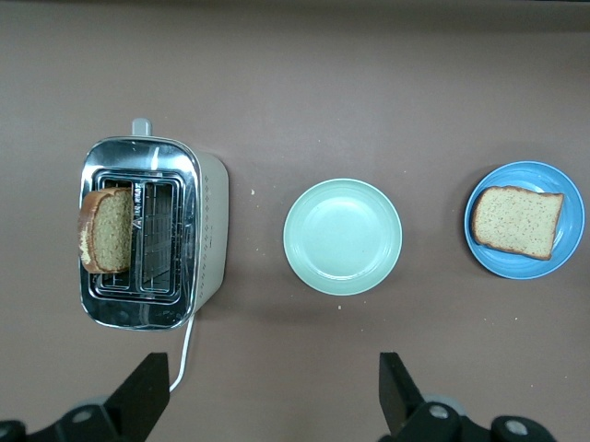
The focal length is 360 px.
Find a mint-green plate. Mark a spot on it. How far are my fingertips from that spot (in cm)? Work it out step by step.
Where the fingertips would meet: at (275, 360), depth ≈ 16.4 cm
Mint-green plate: at (341, 236), depth ≈ 61.6 cm
Forward = object depth − fingertip depth = 61.6 − 16.4 = 45.2 cm
Right of the fingertips ≈ 8.5 cm
Down from the fingertips ≈ -4.3 cm
Distance = √(forward² + right² + down²) = √(45.2² + 8.5² + (-4.3)²) = 46.2 cm
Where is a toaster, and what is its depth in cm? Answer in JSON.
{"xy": [210, 222], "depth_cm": 50.0}
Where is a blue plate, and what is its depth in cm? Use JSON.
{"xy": [573, 222], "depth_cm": 59.2}
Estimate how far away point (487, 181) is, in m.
0.594
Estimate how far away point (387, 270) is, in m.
0.605
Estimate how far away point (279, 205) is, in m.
0.622
